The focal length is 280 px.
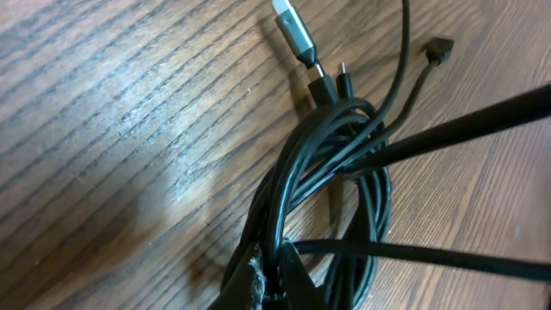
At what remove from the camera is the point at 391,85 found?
0.646ft

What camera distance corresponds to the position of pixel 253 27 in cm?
14.5

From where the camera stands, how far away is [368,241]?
0.145 m

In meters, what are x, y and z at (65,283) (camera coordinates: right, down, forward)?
(-0.077, 0.047, 0.101)

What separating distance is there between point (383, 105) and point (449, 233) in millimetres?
133

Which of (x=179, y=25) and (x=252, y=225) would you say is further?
(x=179, y=25)

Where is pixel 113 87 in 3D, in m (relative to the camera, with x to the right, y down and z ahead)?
(-0.066, -0.028, 0.112)

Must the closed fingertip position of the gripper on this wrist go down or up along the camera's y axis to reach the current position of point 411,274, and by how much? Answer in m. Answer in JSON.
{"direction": "down", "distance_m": 0.051}

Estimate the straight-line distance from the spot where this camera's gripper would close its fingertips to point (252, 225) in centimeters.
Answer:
1.4

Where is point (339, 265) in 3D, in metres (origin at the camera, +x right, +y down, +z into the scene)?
(0.033, 0.057, 0.144)

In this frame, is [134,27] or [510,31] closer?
[134,27]

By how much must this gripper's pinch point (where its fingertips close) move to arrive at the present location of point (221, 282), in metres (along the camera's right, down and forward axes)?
(-0.024, 0.024, 0.032)

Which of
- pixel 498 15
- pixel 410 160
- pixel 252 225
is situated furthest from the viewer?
pixel 498 15

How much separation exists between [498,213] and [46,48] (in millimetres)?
352

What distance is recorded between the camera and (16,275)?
0.095 meters

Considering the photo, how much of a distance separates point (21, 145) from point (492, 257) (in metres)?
0.313

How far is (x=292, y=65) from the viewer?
6.14 inches

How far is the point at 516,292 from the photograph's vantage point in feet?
0.899

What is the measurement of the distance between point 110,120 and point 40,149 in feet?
0.082

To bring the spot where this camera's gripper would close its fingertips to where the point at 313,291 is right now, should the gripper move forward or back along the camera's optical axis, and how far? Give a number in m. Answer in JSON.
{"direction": "back", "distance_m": 0.034}

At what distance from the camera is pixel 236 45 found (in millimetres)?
140

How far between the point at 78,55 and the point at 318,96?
0.357ft

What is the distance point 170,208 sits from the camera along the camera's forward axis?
0.397 ft

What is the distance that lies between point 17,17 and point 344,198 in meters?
0.169

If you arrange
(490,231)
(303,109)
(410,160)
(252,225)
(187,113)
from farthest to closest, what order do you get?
(490,231)
(410,160)
(303,109)
(187,113)
(252,225)

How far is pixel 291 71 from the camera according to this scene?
15.6cm

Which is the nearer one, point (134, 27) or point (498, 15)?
point (134, 27)
